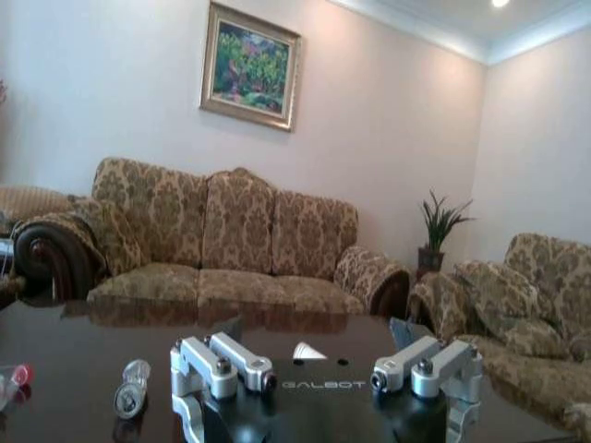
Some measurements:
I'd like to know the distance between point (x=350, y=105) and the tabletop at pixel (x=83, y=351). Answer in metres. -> 2.621 m.
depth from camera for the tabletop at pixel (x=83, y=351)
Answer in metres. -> 0.865 m.
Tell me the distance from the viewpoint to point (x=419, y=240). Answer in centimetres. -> 327.0 cm.
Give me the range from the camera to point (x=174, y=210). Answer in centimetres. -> 220.1 cm.
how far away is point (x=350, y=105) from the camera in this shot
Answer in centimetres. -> 292.9 cm.
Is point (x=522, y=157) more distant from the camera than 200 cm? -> Yes.
